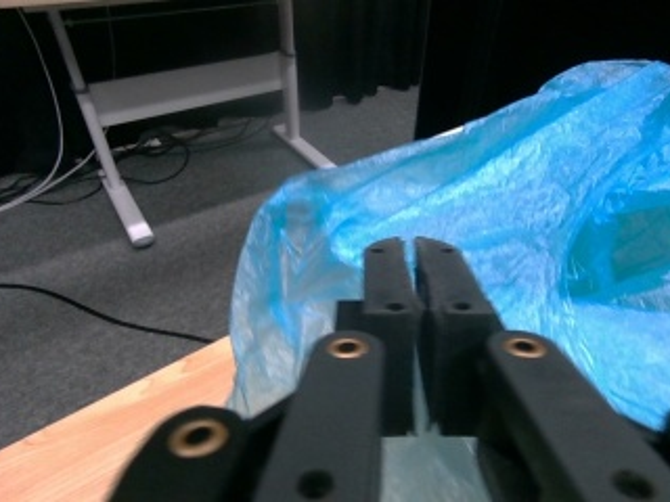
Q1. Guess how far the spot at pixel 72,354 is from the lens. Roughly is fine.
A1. 4 ft

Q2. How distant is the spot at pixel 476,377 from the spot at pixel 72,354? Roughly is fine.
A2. 4 ft

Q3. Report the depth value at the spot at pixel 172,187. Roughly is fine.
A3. 6 ft

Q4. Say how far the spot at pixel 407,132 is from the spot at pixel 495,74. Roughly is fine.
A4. 3 ft

